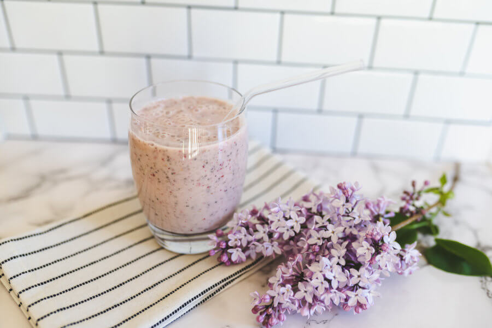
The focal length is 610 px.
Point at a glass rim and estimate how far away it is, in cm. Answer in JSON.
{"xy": [193, 81], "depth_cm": 43.1}
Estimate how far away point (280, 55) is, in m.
0.496
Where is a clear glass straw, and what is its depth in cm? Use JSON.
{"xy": [292, 83], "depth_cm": 39.8}
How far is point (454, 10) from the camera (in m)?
0.469
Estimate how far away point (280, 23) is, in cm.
48.3
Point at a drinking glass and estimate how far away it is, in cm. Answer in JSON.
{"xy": [187, 165], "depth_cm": 37.8}
